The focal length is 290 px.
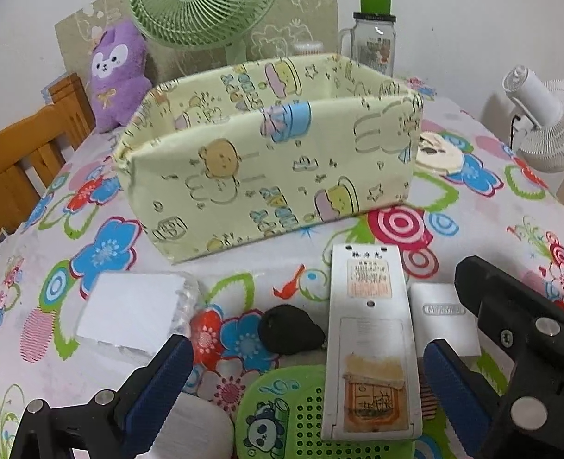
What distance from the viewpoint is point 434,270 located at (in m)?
0.179

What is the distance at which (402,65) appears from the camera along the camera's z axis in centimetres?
54.4

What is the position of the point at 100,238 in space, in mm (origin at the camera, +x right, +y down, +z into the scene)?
(-183, 5, 246)

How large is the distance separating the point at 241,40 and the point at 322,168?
1.190ft

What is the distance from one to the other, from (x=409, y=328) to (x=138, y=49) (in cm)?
58.5

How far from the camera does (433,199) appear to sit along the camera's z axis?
22.9 centimetres

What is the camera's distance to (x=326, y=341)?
0.509 feet

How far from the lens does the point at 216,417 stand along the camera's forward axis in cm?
11.7

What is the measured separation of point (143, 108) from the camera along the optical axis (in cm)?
20.0

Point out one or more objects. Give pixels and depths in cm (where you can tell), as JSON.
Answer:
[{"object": "purple plush", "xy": [116, 71], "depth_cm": 40.0}, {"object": "small white labelled box", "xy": [442, 322], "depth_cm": 12.8}, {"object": "green panda-print perforated case", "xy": [318, 438]}, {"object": "yellow printed fabric basket", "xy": [271, 155], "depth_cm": 15.7}, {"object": "long white remote", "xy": [371, 345], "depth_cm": 12.3}, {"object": "white foam block", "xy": [137, 312], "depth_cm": 14.7}]

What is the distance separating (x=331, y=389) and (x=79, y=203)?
36.1 cm

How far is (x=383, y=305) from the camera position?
14.0cm

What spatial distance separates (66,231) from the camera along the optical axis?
0.267 m

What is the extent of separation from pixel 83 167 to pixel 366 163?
0.436 meters

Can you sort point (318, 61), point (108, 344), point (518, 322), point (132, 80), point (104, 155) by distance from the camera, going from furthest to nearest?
point (132, 80) > point (104, 155) > point (318, 61) > point (108, 344) > point (518, 322)

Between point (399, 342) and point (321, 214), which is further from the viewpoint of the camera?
point (321, 214)

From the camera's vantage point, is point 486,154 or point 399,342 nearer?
point 399,342

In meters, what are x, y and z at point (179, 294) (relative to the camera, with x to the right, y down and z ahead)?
(-0.060, 0.036, 0.154)
